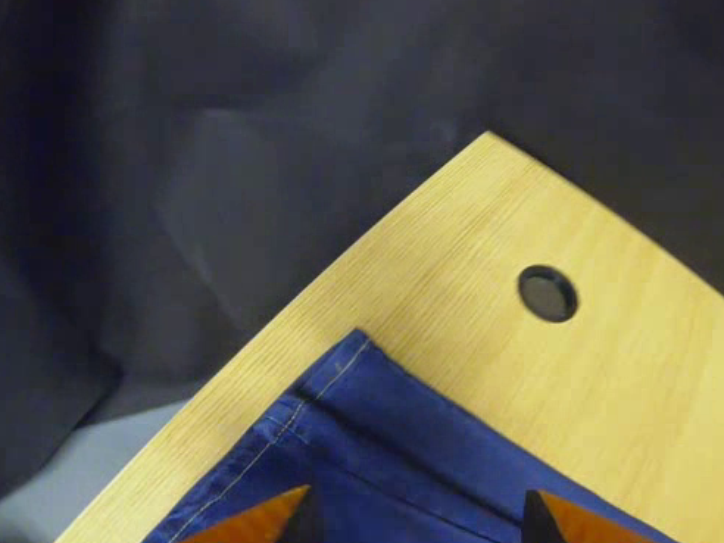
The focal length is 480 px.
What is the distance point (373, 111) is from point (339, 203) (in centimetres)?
15.5

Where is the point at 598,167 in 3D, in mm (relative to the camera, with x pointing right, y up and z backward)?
(191, 102, -345)

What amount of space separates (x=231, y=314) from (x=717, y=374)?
69.6 cm

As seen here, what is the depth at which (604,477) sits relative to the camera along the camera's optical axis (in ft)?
0.92

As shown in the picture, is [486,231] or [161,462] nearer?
[161,462]

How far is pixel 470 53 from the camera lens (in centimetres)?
33.1

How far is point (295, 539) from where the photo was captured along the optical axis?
0.12m

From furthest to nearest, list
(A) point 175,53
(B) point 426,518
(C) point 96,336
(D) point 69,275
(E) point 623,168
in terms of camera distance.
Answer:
(C) point 96,336 > (D) point 69,275 > (A) point 175,53 > (E) point 623,168 > (B) point 426,518

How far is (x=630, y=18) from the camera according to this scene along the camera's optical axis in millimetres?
223

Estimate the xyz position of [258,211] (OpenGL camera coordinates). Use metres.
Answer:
(-0.135, 0.089, -0.593)

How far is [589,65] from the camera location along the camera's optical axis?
274 millimetres

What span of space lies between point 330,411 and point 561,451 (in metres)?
0.17

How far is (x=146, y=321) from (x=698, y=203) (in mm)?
795

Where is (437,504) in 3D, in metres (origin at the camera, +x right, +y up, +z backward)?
(0.043, -0.163, -0.255)

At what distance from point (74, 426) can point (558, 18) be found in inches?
45.87

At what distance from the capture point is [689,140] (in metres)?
0.26

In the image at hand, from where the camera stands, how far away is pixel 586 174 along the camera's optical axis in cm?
35.9

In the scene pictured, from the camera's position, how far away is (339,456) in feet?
0.85

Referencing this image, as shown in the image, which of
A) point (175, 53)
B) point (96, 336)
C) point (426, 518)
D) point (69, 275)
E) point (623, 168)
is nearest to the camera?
point (426, 518)

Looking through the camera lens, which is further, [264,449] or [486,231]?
[486,231]

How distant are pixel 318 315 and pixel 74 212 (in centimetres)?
39.1

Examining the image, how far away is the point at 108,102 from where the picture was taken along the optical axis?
0.43 meters

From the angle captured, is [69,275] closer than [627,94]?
No
